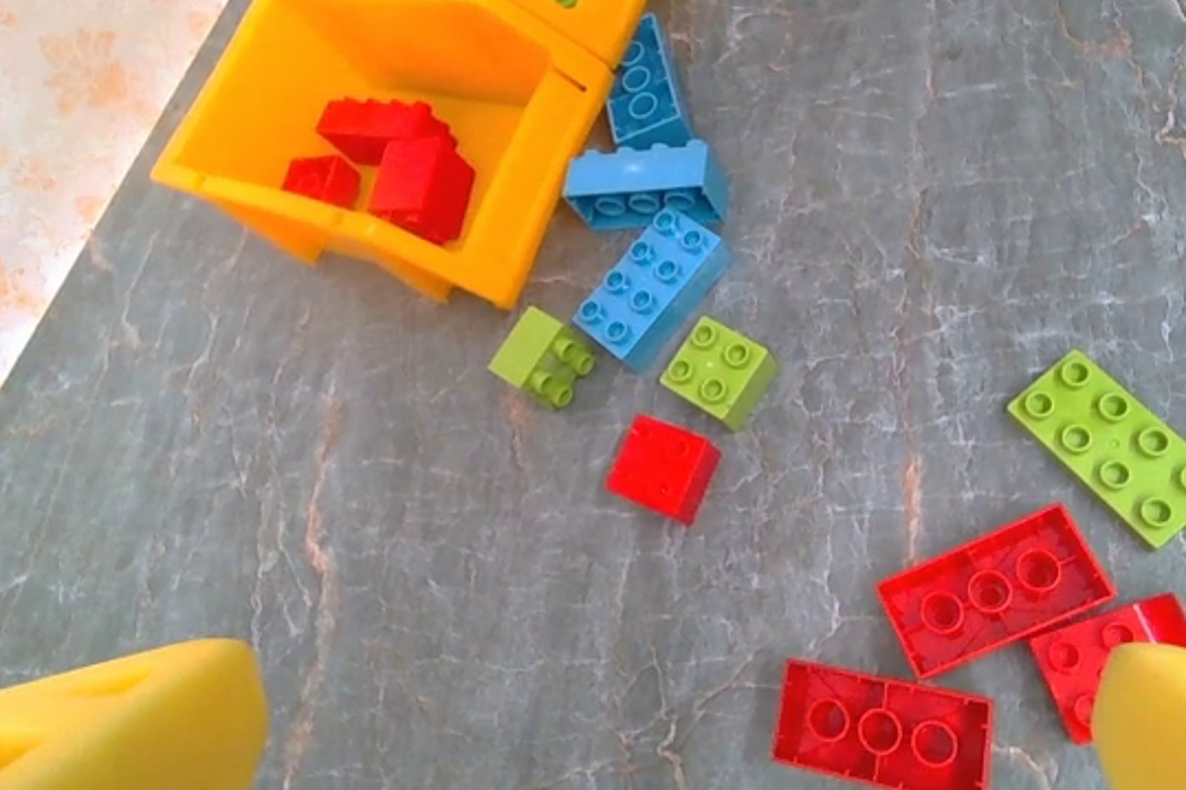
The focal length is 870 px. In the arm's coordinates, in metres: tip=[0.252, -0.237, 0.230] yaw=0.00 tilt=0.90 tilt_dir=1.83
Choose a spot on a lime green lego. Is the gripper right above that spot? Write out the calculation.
Lime green lego: at (1147, 474)
Going straight down, the gripper lands at: (885, 713)
Gap right in the image ≈ 0.088 m
Gap up in the image ≈ 0.069 m
Image right, in the arm's axes = (cos(yaw), sin(yaw)) = (cos(0.00), sin(0.00)) = (1.000, 0.000)
Image up, in the arm's axes = (-sin(yaw), cos(yaw)) = (0.000, 1.000)
Move = gap right × image right + gap up × image up = 0.088 × (1.000, 0.000) + 0.069 × (0.000, 1.000) = (0.088, 0.069) m
New position = tip + move = (0.252, -0.237) + (0.088, 0.069) = (0.340, -0.168) m
Length of the move = √(0.088² + 0.069²) = 0.112 m
Lined up (within 0.02 m)? 0.112 ≥ 0.02, so no
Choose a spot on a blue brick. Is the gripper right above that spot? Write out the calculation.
Blue brick: at (659, 282)
Going straight down, the gripper lands at: (885, 713)
Gap right in the image ≈ -0.074 m
Gap up in the image ≈ 0.164 m
Image right, in the arm's axes = (cos(yaw), sin(yaw)) = (cos(0.00), sin(0.00)) = (1.000, 0.000)
Image up, in the arm's axes = (-sin(yaw), cos(yaw)) = (0.000, 1.000)
Move = gap right × image right + gap up × image up = -0.074 × (1.000, 0.000) + 0.164 × (0.000, 1.000) = (-0.074, 0.164) m
New position = tip + move = (0.252, -0.237) + (-0.074, 0.164) = (0.178, -0.073) m
Length of the move = √((-0.074)² + 0.164²) = 0.180 m
Lined up (within 0.02 m)? 0.180 ≥ 0.02, so no
